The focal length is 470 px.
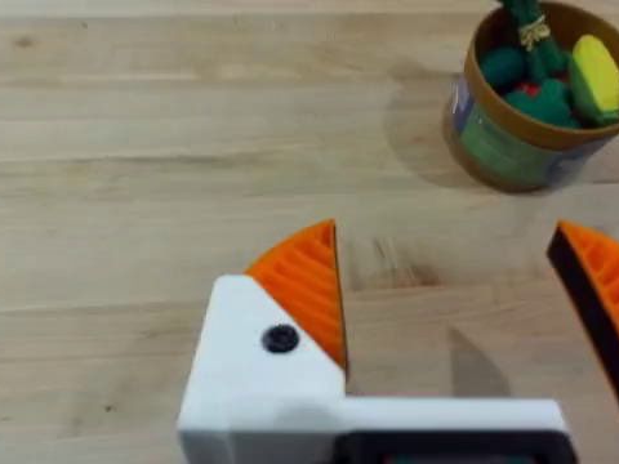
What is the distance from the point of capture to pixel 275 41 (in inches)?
12.33

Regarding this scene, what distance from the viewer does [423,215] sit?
27.5 centimetres

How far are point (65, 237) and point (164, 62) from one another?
4.98 inches

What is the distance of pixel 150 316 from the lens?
24.7 cm

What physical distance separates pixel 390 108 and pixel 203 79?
12.1 cm

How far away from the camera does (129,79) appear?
303mm

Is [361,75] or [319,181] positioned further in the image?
[361,75]

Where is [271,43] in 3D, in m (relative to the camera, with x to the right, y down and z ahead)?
(-0.025, -0.125, 0.313)

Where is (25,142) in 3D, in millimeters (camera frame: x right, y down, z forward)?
(-169, -53, 289)

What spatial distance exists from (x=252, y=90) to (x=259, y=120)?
0.022 metres

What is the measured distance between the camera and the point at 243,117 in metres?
0.297

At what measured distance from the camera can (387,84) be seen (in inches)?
12.11

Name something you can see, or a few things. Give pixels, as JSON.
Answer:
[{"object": "green-topped carrot", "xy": [526, 30]}]

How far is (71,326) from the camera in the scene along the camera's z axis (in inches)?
9.63

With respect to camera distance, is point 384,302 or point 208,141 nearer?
point 384,302

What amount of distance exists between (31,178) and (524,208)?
291 millimetres

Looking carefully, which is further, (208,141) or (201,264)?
(208,141)

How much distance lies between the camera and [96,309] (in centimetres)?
24.8
